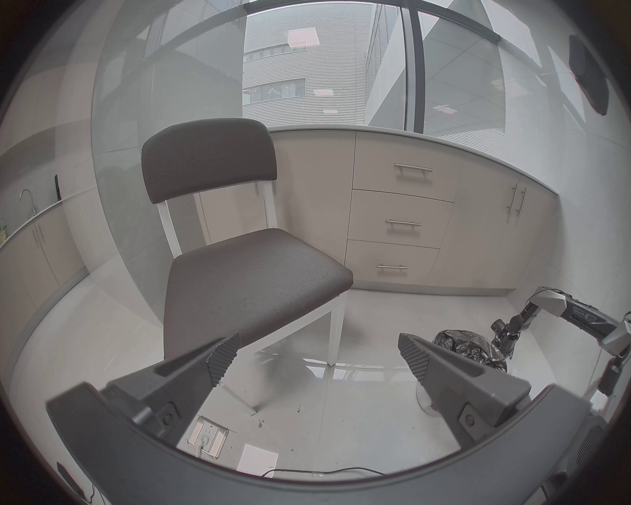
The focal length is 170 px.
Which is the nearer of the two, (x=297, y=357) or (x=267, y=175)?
(x=267, y=175)

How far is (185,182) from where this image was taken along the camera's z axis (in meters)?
0.36

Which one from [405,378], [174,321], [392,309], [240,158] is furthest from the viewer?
[392,309]

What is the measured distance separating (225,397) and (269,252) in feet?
1.78

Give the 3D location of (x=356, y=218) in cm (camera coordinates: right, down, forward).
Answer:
(17.7, -14.5, 69.8)

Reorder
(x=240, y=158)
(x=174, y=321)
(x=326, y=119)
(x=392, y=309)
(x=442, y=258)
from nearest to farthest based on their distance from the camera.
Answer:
1. (x=174, y=321)
2. (x=240, y=158)
3. (x=442, y=258)
4. (x=392, y=309)
5. (x=326, y=119)

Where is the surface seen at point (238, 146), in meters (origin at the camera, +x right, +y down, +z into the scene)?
(-0.216, -0.305, 0.416)

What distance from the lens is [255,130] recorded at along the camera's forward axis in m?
0.43

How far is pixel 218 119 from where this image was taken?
1.202 ft

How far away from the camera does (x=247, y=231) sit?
2.670 feet

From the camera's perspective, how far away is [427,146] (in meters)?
0.50

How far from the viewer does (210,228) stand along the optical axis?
843mm

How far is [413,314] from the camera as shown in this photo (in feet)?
2.54

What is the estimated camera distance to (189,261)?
0.39 metres

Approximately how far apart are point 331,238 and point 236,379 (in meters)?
0.70

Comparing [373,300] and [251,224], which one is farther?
[373,300]

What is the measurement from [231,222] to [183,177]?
0.46 m

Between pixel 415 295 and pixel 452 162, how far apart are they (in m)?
0.72

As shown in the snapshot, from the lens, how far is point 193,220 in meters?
0.78

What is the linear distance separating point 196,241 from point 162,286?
30.5 centimetres

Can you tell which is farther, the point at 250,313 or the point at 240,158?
the point at 240,158

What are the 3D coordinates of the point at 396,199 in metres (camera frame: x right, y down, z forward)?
(0.331, -0.212, 0.628)

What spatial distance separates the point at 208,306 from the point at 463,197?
0.93 metres
